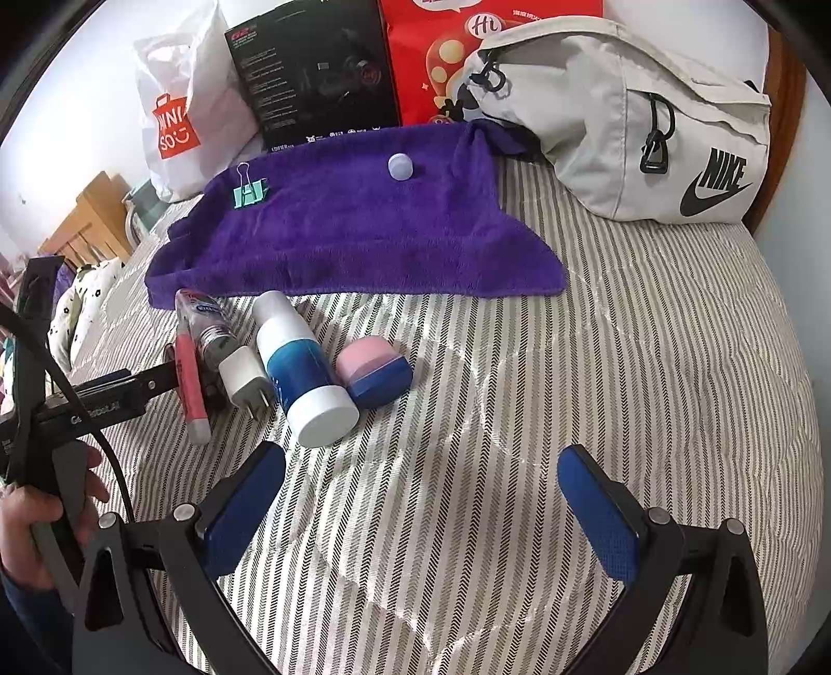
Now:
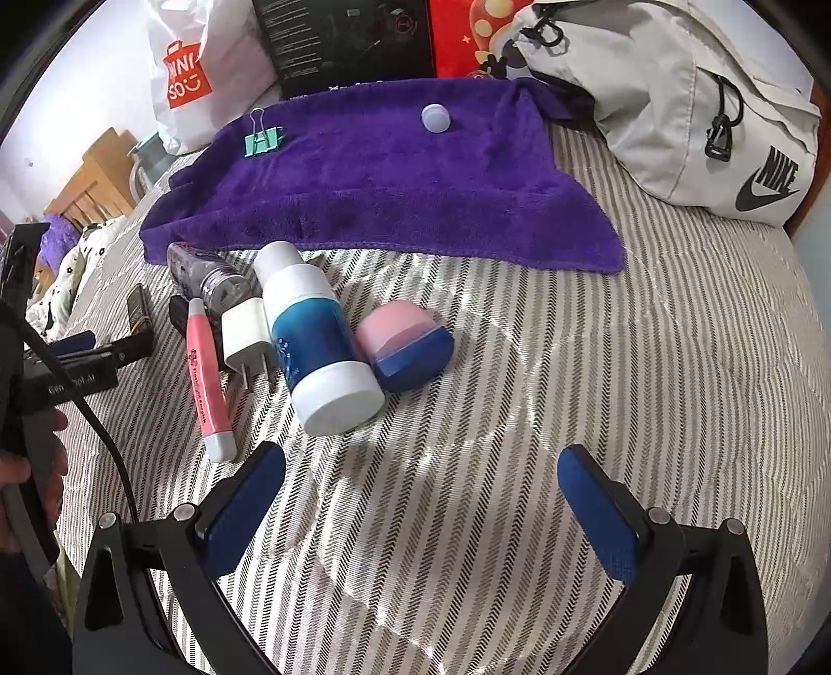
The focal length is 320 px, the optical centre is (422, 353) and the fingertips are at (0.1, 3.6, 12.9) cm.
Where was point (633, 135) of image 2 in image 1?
[576, 163]
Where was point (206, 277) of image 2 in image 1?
[202, 332]
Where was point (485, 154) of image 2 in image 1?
[444, 198]
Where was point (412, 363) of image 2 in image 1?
[380, 383]
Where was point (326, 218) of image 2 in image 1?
[310, 269]
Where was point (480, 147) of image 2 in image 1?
[440, 191]
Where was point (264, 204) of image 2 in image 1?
[256, 259]
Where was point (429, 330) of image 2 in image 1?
[392, 358]
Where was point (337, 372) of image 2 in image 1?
[320, 394]
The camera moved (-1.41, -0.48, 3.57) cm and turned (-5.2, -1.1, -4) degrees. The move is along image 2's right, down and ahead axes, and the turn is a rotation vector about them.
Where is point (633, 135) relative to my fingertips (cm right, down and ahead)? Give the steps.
Same point in image 1: (576, 163)
Lens distortion: too large to triangulate
Depth ≈ 15.9 cm
Right of the camera ≈ 16.0 cm
Down from the camera ≈ -16.5 cm
Offset = (right, down, depth) - fingertips = (16.0, -16.5, 15.9) - (0.1, 3.6, 12.9) = (15.9, -20.1, 3.0) cm
Between the fingers? no
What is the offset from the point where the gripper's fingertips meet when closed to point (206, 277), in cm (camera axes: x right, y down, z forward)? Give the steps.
Same point in image 1: (202, 332)
Lens distortion: too large to triangulate
Depth ≈ 15.1 cm
Right of the camera ≈ -12.5 cm
Down from the camera ≈ -4.4 cm
Offset = (right, down, depth) - fingertips = (-12.5, -4.4, 15.1) - (0.1, 3.6, 12.9) = (-12.6, -8.0, 2.2) cm
Between the fingers? no
